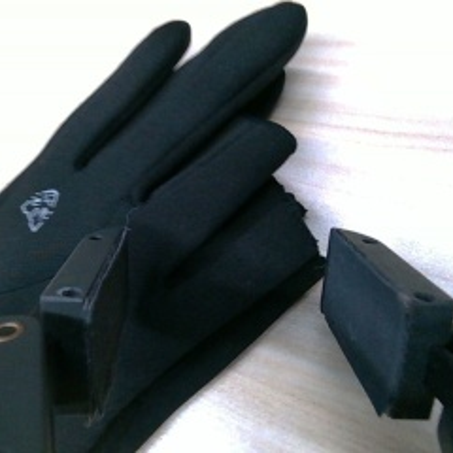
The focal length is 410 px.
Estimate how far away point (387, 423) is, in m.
0.104
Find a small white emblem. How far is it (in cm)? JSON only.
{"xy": [38, 210], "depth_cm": 14.5}
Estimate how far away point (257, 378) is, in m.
0.119
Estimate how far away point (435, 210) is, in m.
0.117
